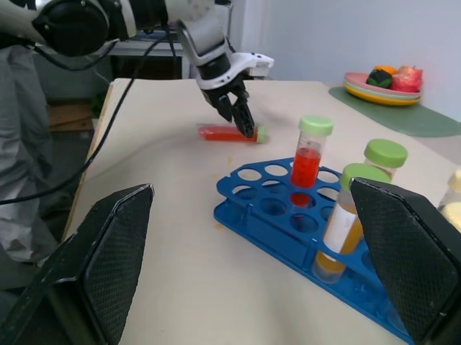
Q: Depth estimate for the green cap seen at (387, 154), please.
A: Roughly 24.1 centimeters from the viewpoint.
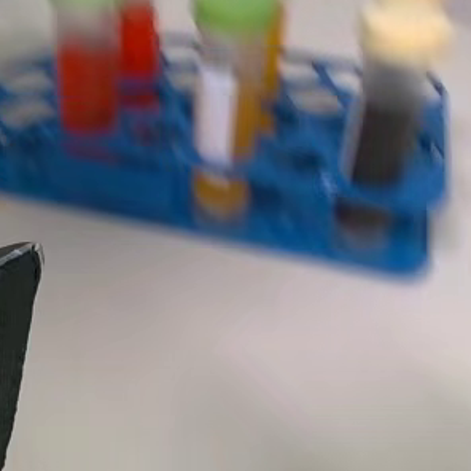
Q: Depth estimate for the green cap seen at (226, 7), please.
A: Roughly 23.6 centimeters from the viewpoint.
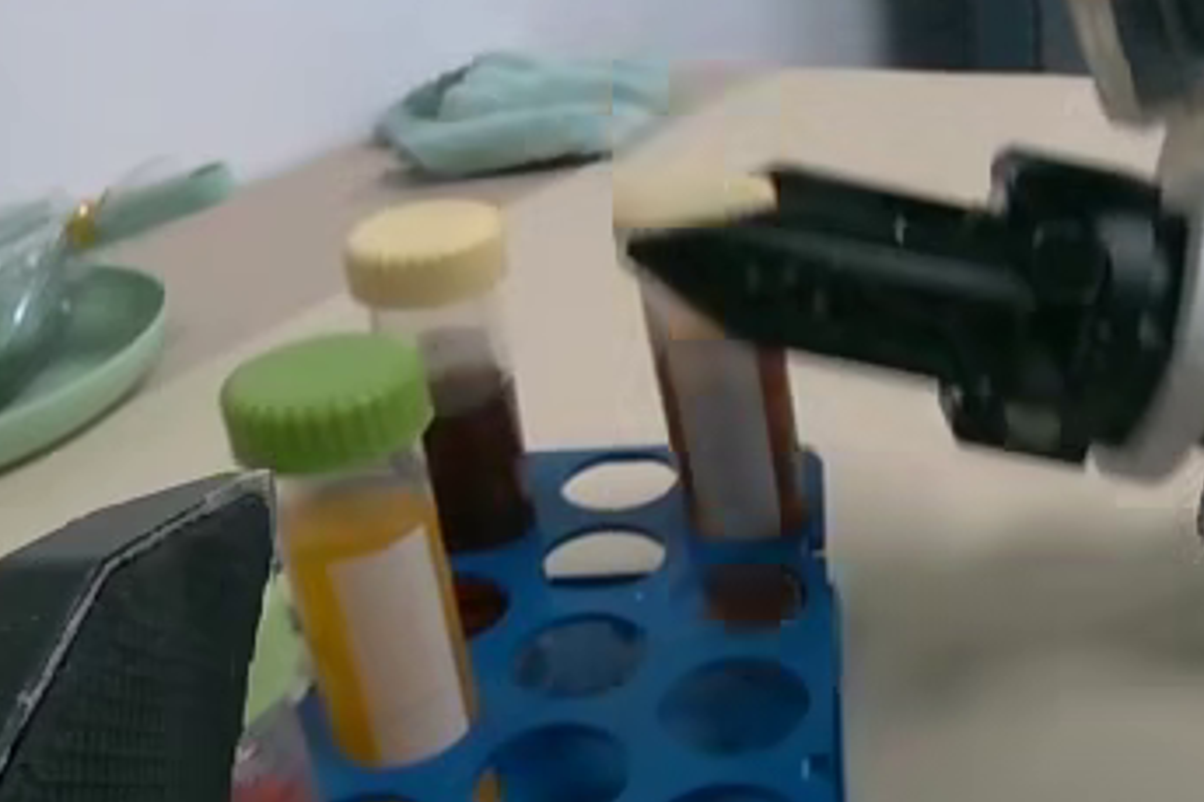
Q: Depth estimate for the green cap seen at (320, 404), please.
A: Roughly 21.4 centimeters from the viewpoint.
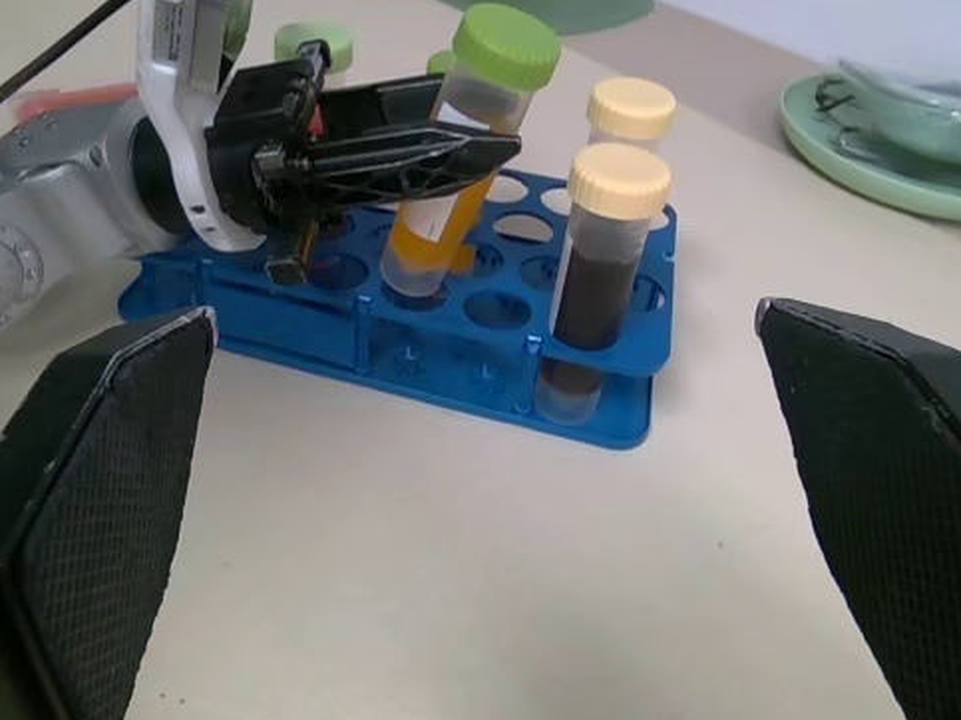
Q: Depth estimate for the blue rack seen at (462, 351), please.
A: Roughly 32.4 centimeters from the viewpoint.
